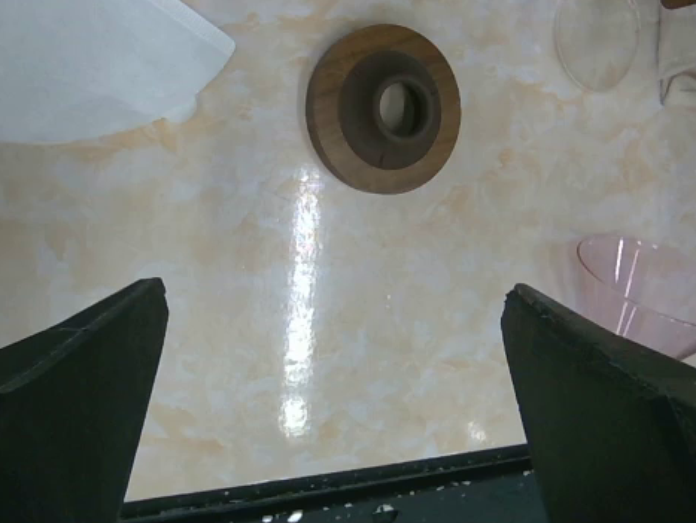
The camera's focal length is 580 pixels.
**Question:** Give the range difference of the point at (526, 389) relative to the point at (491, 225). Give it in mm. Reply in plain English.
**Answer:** -268 mm.

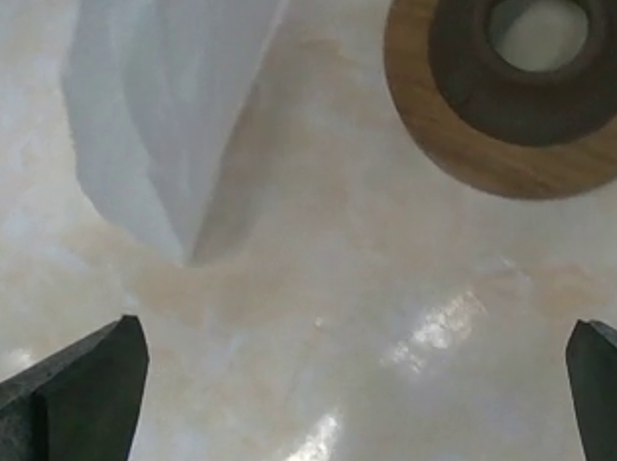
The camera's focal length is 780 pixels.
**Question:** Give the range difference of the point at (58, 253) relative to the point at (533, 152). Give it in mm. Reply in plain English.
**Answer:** 49 mm.

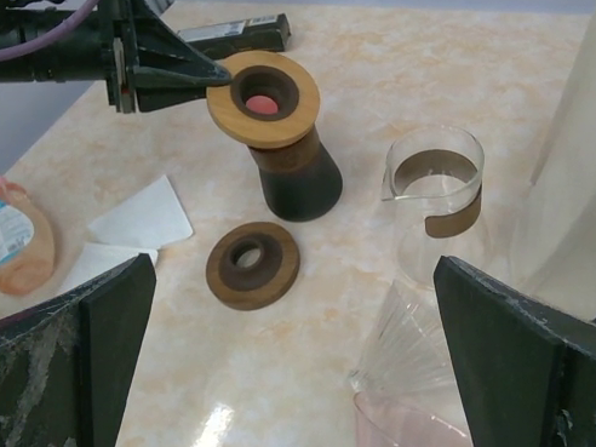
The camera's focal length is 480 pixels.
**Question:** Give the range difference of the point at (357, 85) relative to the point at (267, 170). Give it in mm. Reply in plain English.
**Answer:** 158 mm.

